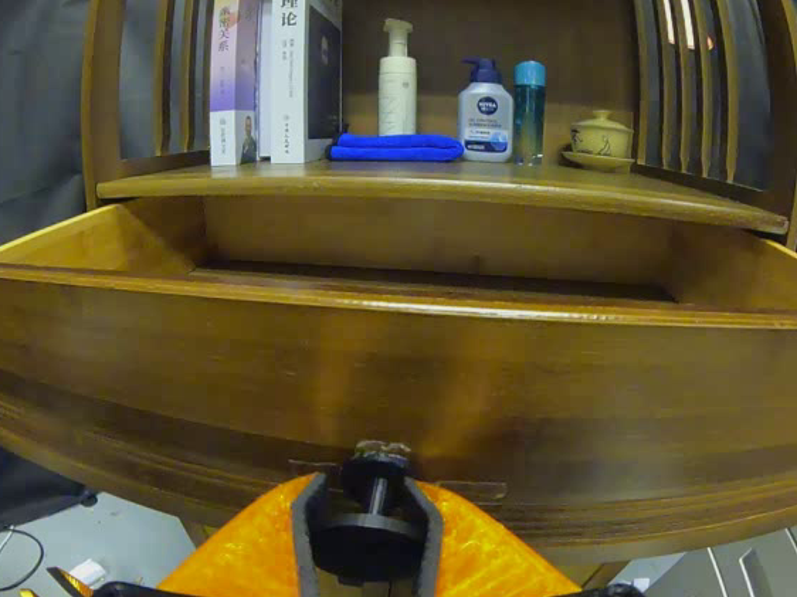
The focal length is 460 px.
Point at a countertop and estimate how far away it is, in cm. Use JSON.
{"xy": [437, 183], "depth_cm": 28.2}
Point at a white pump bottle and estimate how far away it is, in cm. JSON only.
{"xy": [396, 78], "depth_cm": 46.7}
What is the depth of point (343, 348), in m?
0.133
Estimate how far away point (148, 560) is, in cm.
72.5
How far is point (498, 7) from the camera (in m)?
0.502
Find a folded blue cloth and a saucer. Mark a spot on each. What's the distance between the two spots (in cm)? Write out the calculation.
Folded blue cloth: at (394, 146), depth ≈ 44.6 cm
Saucer: at (597, 162), depth ≈ 47.2 cm
Offset across the image ≈ 23.6 cm
Depth offset = 47.2 − 44.6 = 2.6 cm
Total distance = √(offset across the image² + depth offset²) = √(23.6² + 2.6²) = 23.7 cm
